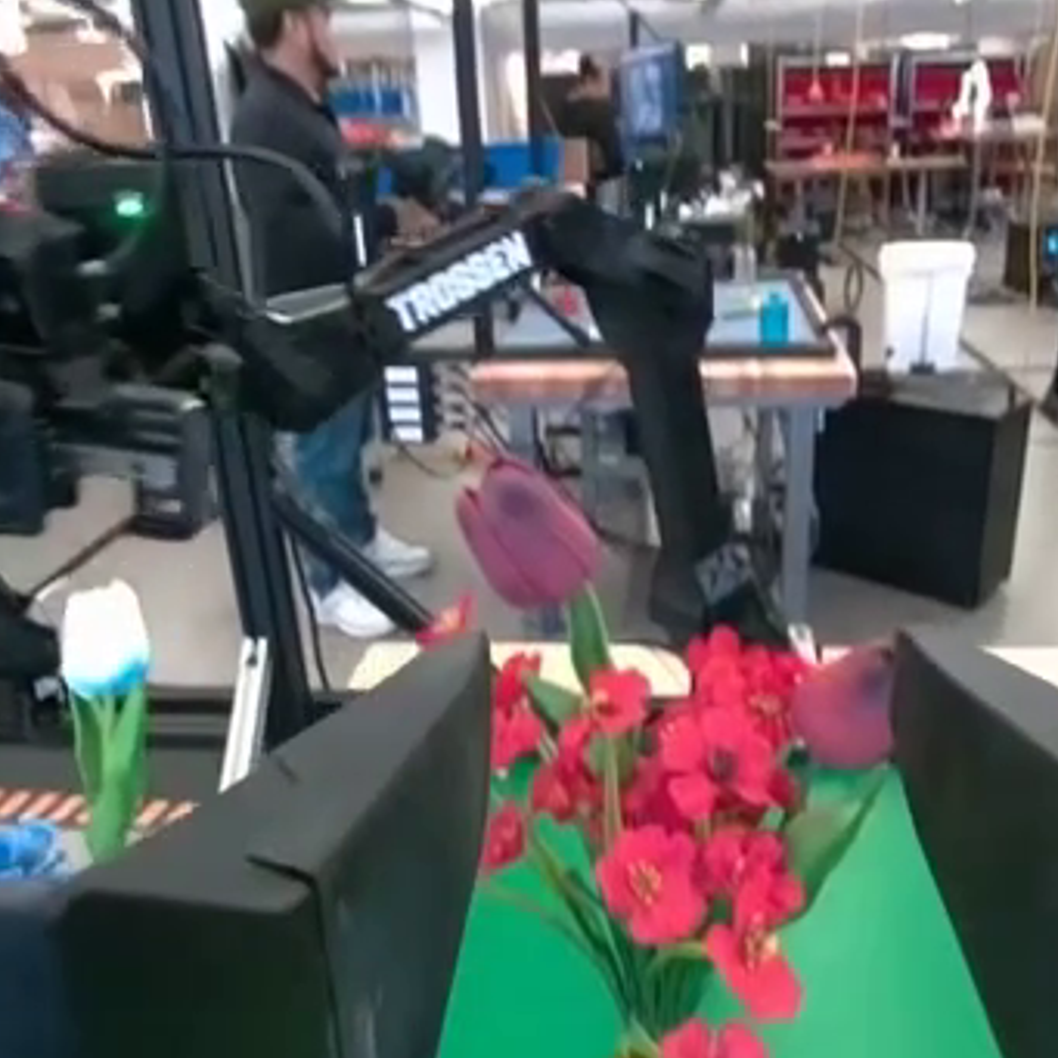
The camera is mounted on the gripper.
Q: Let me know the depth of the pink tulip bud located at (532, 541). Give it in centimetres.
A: 27.6 cm
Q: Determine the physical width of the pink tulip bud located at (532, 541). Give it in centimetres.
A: 3.1 cm
